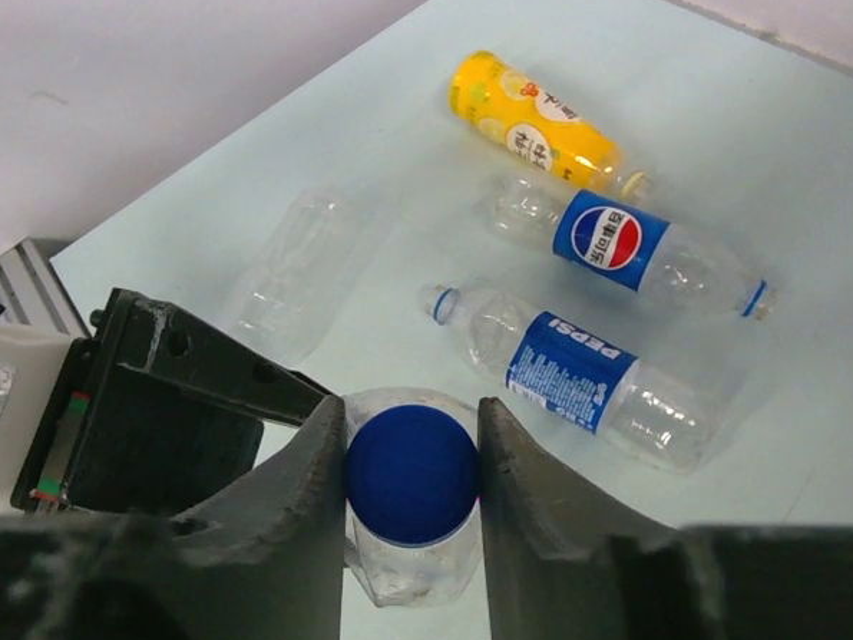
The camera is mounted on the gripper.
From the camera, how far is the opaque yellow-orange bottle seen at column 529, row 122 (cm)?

It's 54.4cm away.

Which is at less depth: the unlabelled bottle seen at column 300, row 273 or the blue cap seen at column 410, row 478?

The blue cap sits closer.

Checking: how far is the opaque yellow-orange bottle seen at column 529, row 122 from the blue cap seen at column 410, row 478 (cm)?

Roughly 48.5cm.

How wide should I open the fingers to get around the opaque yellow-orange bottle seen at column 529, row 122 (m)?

Something like 0.056m.

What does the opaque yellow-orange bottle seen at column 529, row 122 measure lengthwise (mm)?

My estimate is 210mm.

